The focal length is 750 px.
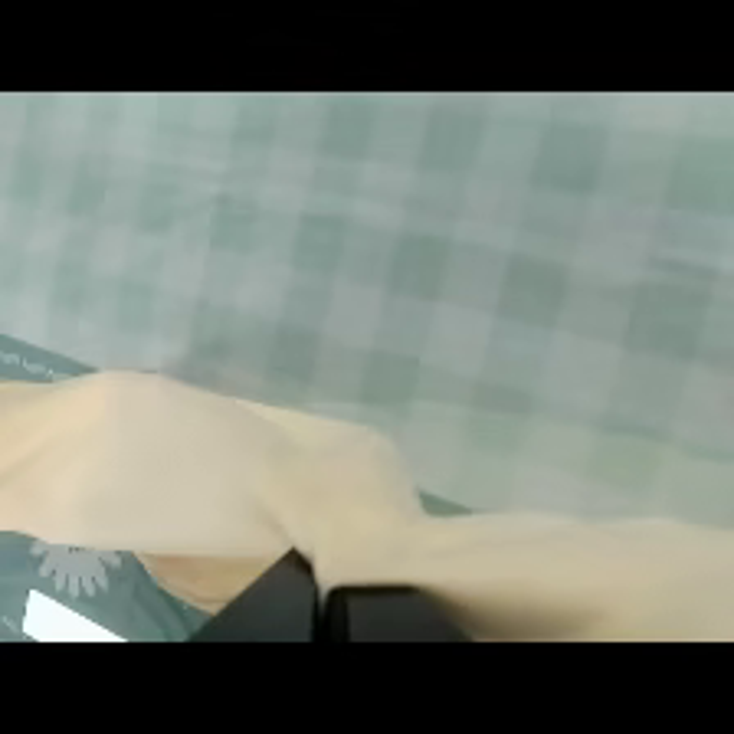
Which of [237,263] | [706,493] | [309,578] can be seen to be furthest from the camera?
[237,263]

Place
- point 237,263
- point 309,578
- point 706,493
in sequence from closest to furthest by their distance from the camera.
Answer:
point 309,578
point 706,493
point 237,263

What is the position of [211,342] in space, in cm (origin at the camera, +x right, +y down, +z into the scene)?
(-8.4, -5.1, 58.6)

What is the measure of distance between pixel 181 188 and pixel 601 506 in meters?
0.393

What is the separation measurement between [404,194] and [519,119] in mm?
85

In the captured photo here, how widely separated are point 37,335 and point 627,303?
49.7 centimetres

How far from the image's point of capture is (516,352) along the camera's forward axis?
46.9 centimetres

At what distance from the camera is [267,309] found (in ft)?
1.837

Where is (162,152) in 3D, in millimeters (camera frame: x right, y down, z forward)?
(-126, -207, 607)

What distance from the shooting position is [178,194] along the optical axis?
23.64 inches

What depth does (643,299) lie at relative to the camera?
433 mm

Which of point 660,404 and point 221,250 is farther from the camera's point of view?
point 221,250

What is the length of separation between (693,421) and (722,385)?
2.4 cm

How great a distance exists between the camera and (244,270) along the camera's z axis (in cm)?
57.0

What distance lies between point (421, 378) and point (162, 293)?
23.6cm

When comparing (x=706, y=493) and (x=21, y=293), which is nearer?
(x=706, y=493)

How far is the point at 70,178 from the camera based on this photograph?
2.163ft

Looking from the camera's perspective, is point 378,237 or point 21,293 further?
point 21,293

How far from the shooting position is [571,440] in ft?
1.481

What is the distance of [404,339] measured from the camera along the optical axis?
1.659 ft

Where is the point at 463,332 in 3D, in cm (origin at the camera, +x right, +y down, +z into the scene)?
(9.4, -4.9, 48.6)

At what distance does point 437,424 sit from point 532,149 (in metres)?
0.181

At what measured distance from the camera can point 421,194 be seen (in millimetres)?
499
